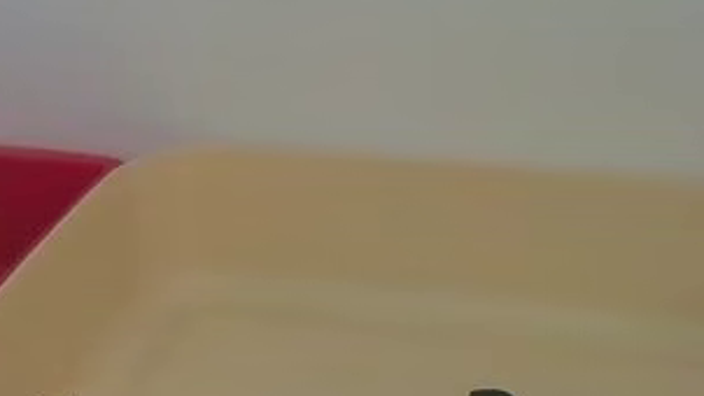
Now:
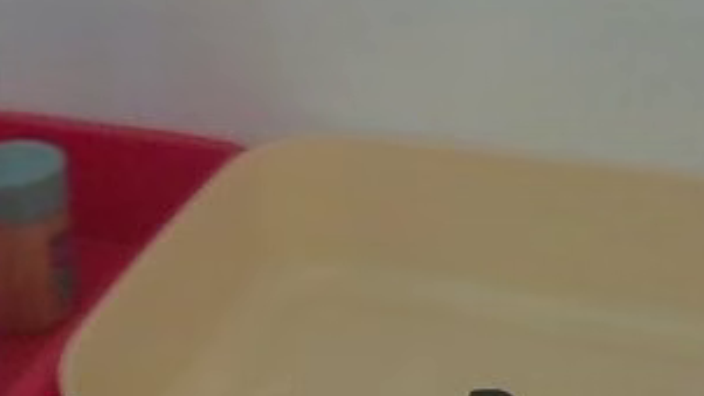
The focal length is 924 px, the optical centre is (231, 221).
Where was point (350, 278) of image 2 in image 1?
[229, 285]
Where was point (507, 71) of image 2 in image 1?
[366, 78]
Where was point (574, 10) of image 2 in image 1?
[425, 19]
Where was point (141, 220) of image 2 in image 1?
[19, 238]
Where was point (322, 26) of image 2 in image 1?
[190, 41]
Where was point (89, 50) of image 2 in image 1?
out of view
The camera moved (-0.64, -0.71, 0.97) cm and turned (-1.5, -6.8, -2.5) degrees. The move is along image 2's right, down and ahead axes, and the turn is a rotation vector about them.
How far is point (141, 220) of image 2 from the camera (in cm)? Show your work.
Match in image 1: (19, 238)
Lens distortion: small
Without the rotation = (19, 238) rotated by (1.5, 6.8, 2.5) degrees = (132, 207)
Shift in y = 207 − 220 = -13 px
Pixels from centre = 207 − 221 = -14 px
Depth = (focal length × move down − pixels from centre × move ahead) / shift = (924 × (-0.71) − (-14) × 0.97) / (-13) = (-656.04 − (-13.58)) / (-13) = -642.46 / (-13) = 49.4 cm
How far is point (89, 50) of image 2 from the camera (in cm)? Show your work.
Match in image 1: out of view, so can't triangulate
Depth by eye ≈ 49.9 cm
